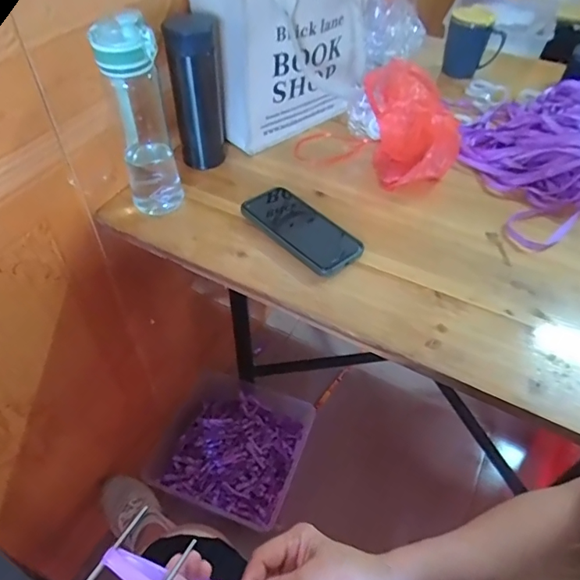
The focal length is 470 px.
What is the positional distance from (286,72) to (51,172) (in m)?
0.358

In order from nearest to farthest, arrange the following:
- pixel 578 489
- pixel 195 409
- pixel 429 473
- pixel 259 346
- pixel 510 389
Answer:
1. pixel 578 489
2. pixel 510 389
3. pixel 195 409
4. pixel 429 473
5. pixel 259 346

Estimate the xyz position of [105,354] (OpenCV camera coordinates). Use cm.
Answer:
(-30.5, 10.6, 77.6)

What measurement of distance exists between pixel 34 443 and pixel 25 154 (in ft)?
1.472

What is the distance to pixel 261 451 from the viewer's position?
3.499ft

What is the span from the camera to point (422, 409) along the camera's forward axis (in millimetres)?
1253

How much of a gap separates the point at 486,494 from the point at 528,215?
2.885 ft

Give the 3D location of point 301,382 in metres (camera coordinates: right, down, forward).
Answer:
(0.031, 0.245, 1.251)

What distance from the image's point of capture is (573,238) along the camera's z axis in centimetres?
62.5

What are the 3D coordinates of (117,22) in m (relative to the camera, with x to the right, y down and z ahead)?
(-0.180, -0.280, 0.495)

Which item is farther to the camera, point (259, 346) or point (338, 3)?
point (259, 346)

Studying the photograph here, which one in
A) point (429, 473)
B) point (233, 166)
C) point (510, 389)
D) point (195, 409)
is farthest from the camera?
point (429, 473)

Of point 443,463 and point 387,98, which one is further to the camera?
point 443,463

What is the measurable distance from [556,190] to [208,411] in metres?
0.878

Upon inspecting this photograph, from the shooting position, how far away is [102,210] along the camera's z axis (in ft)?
2.179

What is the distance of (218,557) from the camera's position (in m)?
0.516

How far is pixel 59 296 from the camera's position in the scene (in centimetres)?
65.0

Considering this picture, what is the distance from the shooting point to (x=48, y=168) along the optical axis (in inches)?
22.36

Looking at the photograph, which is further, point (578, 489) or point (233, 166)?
point (233, 166)

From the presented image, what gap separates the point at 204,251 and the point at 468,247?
0.343 m

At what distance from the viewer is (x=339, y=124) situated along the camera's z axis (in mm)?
814

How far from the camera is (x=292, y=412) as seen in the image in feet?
3.789

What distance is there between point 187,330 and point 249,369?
0.180 meters
